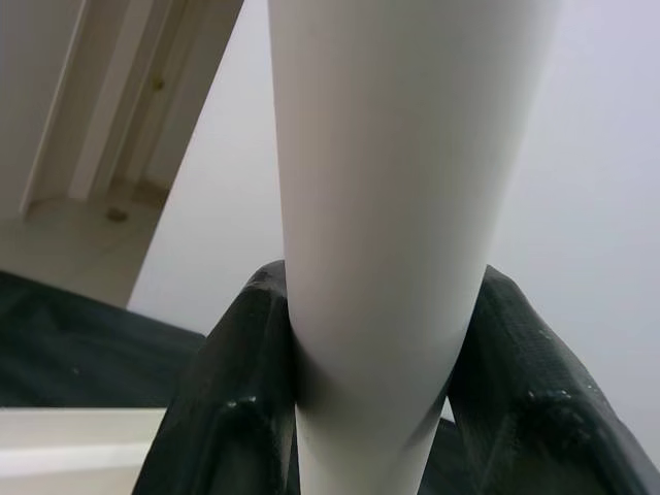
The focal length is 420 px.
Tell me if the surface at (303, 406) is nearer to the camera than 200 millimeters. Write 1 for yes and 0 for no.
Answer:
1
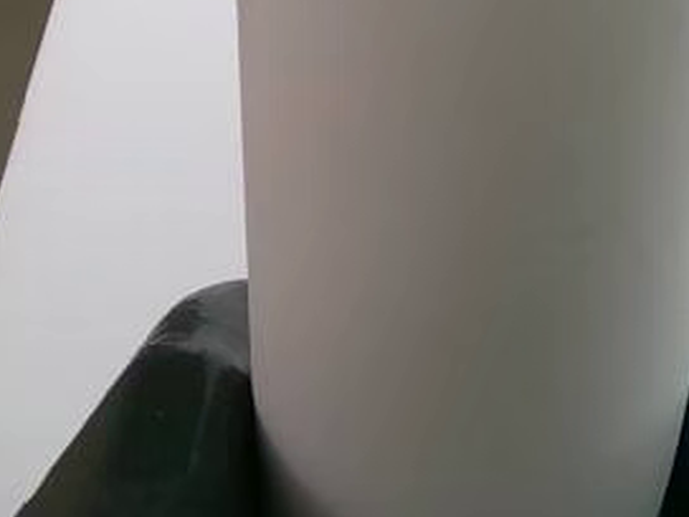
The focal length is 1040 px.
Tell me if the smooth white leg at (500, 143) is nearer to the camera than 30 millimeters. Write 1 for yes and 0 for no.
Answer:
0
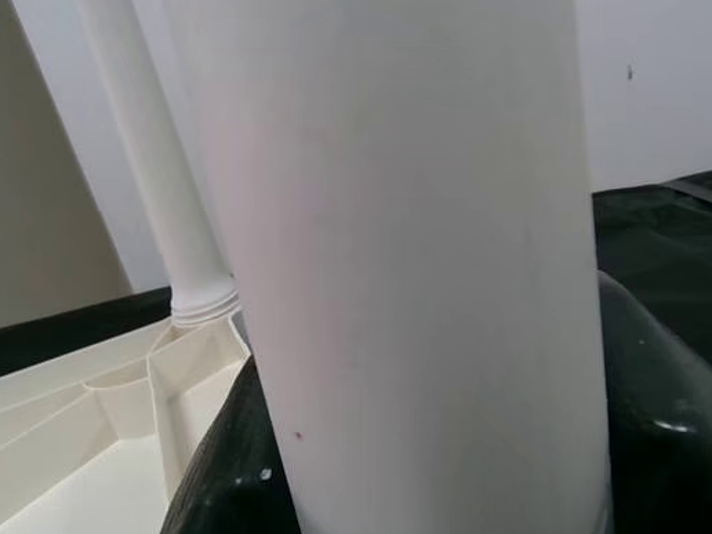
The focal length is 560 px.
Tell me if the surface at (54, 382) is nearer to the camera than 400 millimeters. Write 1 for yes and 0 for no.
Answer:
1
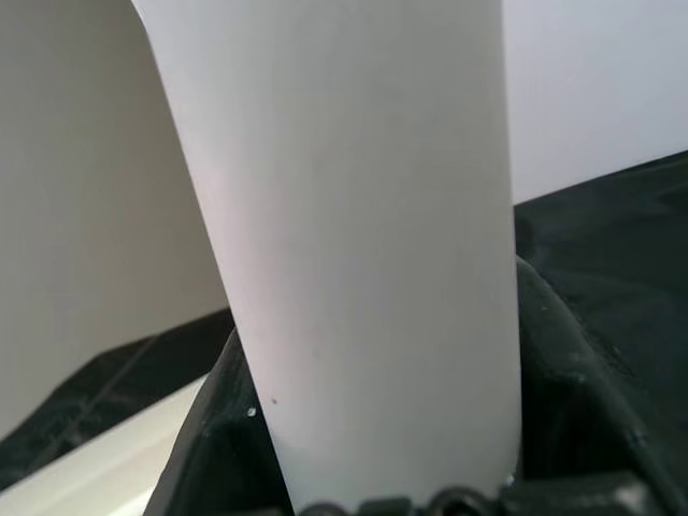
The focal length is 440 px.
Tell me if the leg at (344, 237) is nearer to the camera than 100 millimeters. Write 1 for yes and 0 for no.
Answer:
1
